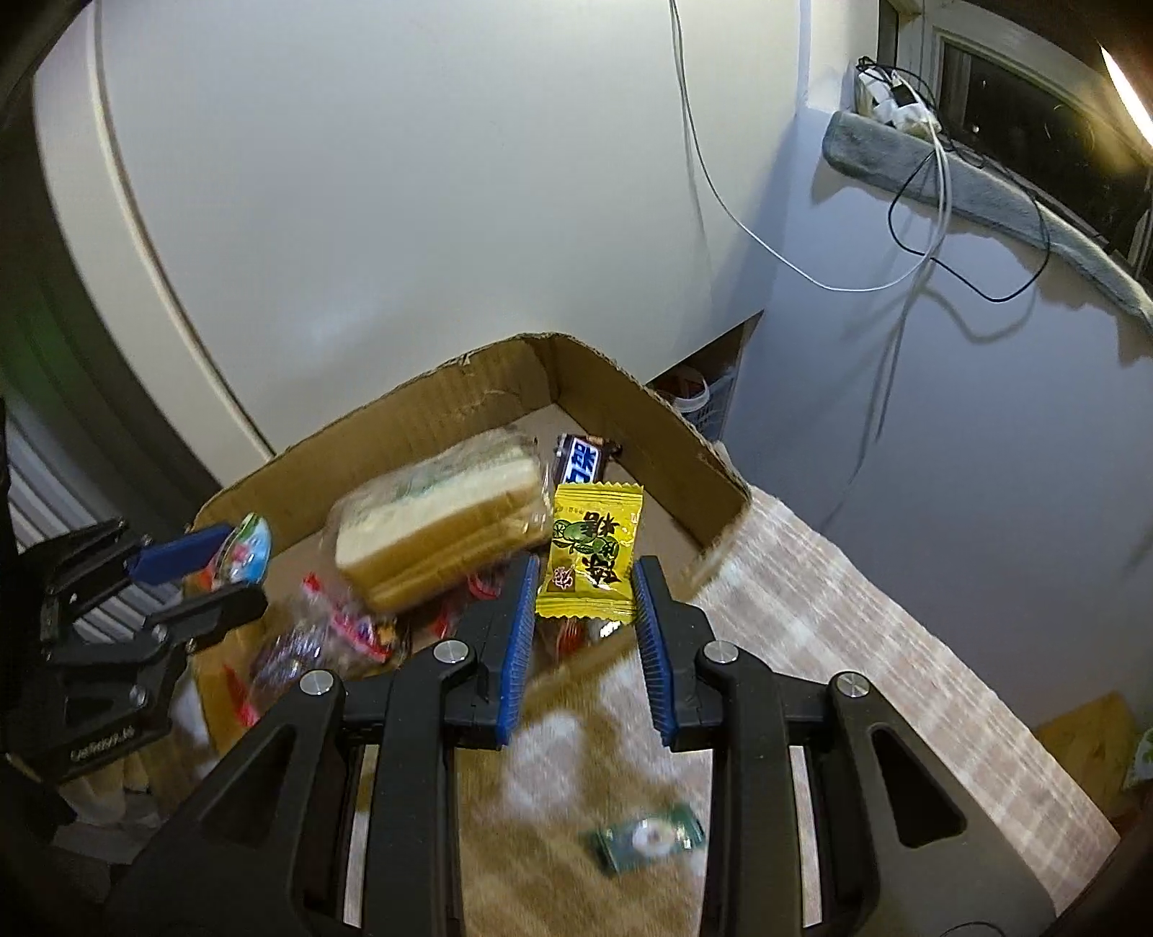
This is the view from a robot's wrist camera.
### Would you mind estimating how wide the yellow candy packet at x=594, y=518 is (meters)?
~0.023 meters

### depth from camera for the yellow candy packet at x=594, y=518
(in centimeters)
~12.9 centimeters

